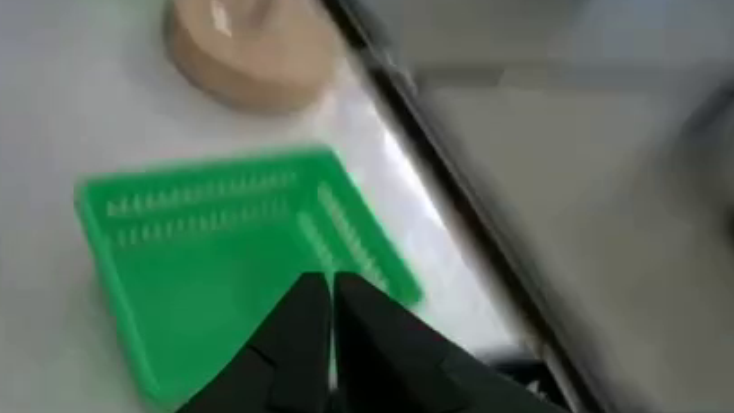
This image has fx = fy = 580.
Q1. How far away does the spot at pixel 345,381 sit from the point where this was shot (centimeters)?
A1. 8.9 cm.

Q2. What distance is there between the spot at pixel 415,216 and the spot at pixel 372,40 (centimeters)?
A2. 18.9 cm.

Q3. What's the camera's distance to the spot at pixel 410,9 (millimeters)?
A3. 2482 mm.

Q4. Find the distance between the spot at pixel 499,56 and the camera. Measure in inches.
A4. 99.9 in.

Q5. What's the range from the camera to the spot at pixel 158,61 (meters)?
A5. 0.424 m.

